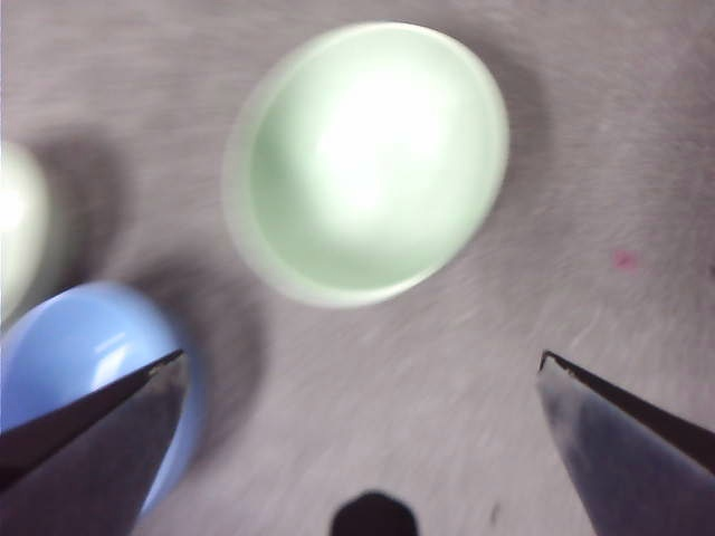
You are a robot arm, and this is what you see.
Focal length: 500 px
From the camera's viewpoint, the closer of the blue bowl at x=91, y=381 and point x=626, y=102 is point x=626, y=102.
From the viewpoint of this photo, point x=256, y=201 is 11 in away.
In terms of distance to the camera, between point x=457, y=350 and point x=111, y=345 the larger belongs to point x=111, y=345.
A string stretched from point x=122, y=47 to the blue bowl at x=91, y=381 would measure 10 in.
The segment joining point x=457, y=350 and point x=111, y=345 has a length of 9 in.
